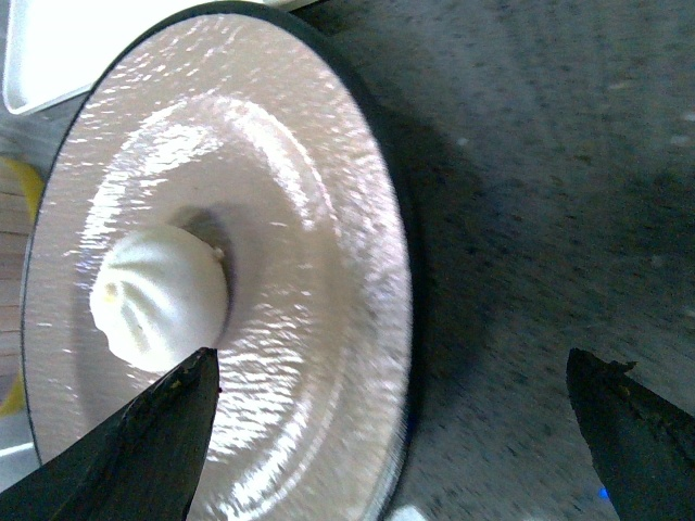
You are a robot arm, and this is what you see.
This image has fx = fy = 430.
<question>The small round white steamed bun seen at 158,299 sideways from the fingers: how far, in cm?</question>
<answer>7.5 cm left</answer>
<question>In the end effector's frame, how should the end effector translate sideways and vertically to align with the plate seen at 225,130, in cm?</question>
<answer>5.6 cm left, 3.1 cm up</answer>
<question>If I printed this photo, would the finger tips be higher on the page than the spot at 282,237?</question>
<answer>no</answer>
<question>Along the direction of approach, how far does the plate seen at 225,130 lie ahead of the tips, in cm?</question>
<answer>~9.7 cm</answer>
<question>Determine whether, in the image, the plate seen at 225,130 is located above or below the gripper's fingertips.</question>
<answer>above</answer>
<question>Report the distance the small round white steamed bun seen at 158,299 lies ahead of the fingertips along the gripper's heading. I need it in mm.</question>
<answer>~51 mm</answer>
